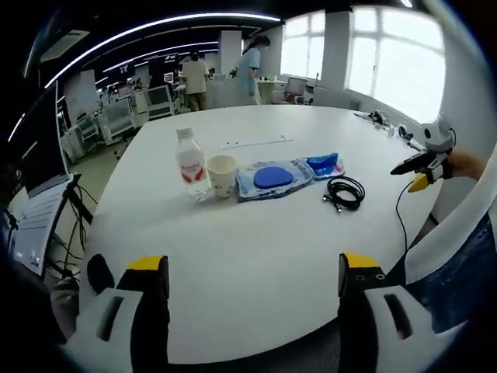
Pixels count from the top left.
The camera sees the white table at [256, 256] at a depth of 27 centimetres.
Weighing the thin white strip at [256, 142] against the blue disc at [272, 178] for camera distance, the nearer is the blue disc.
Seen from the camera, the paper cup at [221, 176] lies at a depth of 33 centimetres.
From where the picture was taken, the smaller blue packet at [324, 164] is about 48 centimetres away.
